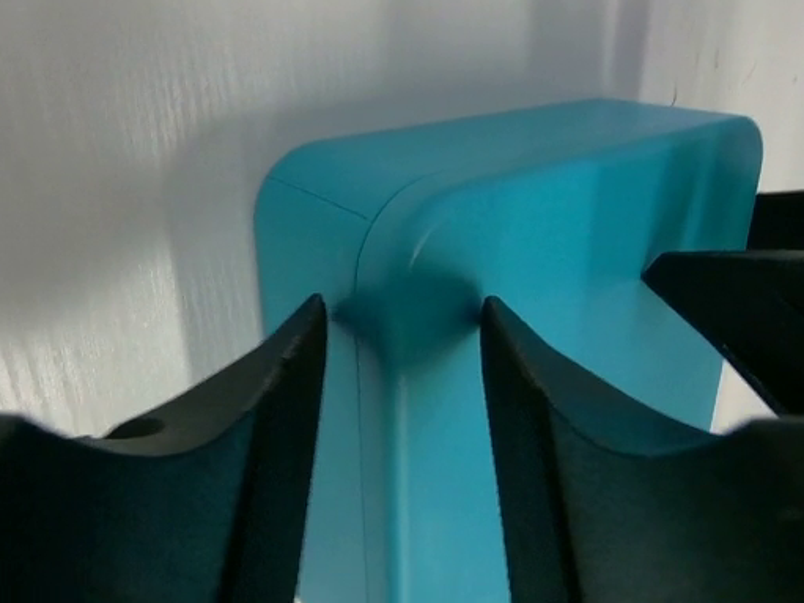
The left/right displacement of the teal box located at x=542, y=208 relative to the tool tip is 35 millimetres to the right.
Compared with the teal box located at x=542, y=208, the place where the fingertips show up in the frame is lower.
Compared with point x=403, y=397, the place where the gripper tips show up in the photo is higher.
